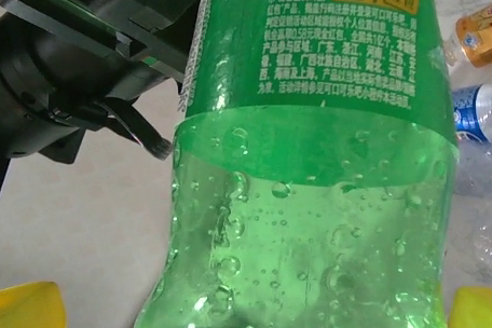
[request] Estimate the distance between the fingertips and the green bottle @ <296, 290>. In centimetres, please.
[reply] 3.4cm
